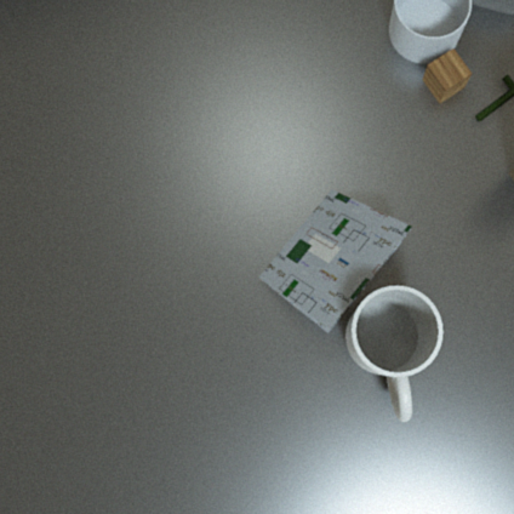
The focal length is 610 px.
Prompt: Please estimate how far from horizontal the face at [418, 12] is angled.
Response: 0°.

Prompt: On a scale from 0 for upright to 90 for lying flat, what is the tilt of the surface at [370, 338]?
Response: 90°.

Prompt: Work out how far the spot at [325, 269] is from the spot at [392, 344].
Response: 3.6 in.

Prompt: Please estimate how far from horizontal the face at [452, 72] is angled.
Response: 0°.

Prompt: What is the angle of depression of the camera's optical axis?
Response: 79°.

